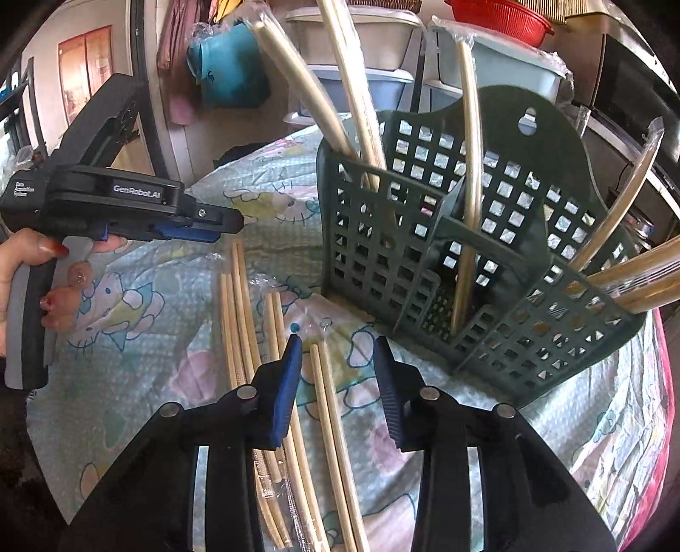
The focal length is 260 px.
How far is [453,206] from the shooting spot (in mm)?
106

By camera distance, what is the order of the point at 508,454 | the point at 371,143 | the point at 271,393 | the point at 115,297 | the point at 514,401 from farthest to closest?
the point at 115,297, the point at 514,401, the point at 371,143, the point at 271,393, the point at 508,454

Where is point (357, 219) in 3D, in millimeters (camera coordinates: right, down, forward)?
(10, -31, 133)

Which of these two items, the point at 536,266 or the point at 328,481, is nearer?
the point at 536,266

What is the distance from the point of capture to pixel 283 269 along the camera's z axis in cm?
20.3

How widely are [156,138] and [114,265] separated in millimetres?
1321

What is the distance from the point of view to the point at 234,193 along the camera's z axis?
273mm

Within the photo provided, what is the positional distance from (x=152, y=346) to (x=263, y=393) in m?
0.134

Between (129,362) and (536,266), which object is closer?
(536,266)

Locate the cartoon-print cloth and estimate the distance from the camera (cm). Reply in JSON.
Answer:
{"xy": [140, 322], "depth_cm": 16.2}

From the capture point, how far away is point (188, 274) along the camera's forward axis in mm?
190

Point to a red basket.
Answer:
[502, 16]

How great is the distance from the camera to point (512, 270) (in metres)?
0.092

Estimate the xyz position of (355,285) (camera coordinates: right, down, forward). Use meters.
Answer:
(0.011, 0.004, 0.169)

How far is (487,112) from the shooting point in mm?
109

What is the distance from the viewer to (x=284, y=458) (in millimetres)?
113

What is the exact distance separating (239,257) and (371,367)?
13.6 centimetres

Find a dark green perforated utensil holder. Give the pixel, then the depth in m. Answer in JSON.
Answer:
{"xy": [407, 221], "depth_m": 0.112}

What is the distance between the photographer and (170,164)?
113.5cm

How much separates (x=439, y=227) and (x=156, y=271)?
222 mm
